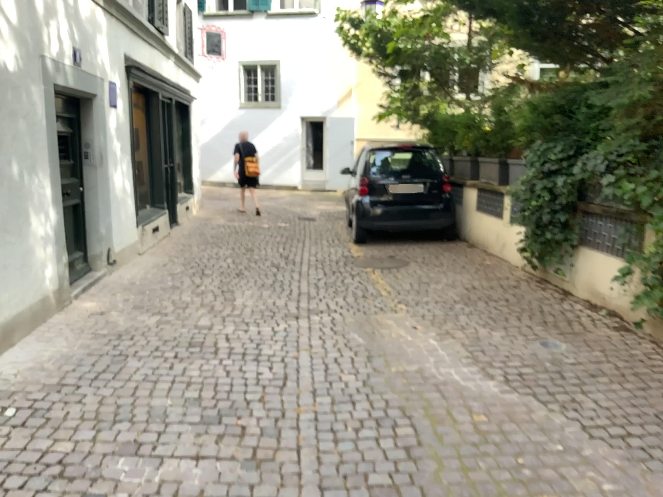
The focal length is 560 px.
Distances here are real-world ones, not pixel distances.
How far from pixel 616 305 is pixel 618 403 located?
2043 millimetres

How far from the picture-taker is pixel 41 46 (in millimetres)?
4438

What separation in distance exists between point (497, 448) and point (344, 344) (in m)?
1.65

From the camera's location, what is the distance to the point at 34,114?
4.23 meters

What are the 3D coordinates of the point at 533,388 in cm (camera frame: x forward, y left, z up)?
(333, -124, -84)

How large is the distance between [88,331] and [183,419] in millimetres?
1700

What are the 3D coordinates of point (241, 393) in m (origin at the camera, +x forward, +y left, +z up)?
(3.28, 0.50, -0.85)

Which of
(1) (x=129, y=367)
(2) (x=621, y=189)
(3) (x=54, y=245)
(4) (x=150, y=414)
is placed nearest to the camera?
(4) (x=150, y=414)

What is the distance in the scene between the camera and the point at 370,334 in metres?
4.38

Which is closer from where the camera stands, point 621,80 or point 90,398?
point 90,398

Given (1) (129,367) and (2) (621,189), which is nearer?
(1) (129,367)

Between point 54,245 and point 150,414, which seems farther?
point 54,245

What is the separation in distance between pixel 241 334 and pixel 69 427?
1688 mm

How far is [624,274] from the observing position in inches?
179

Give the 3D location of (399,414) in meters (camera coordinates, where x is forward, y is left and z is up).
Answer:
(3.04, -0.40, -0.90)

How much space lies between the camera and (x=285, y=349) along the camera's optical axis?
404cm

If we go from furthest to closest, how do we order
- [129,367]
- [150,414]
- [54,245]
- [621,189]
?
[54,245] > [621,189] > [129,367] > [150,414]

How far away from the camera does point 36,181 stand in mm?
4277

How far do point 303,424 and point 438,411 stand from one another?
74 centimetres

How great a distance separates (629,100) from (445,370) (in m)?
2.44

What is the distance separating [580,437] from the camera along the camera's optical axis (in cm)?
278

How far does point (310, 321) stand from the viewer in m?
4.72

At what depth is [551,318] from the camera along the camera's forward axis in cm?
470
